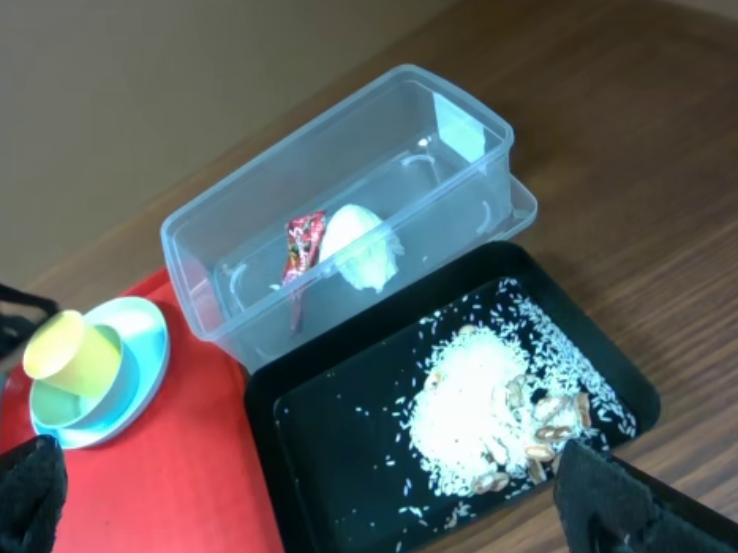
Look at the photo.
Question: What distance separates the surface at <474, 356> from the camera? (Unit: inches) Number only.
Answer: 17.1

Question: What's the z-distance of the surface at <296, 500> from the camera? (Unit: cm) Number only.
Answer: 40.0

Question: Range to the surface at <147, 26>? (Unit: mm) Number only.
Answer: 593

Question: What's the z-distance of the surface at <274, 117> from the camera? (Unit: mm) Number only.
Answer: 746

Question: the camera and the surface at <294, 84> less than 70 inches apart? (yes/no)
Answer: Yes

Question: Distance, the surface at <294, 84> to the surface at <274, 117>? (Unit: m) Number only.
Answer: 0.056

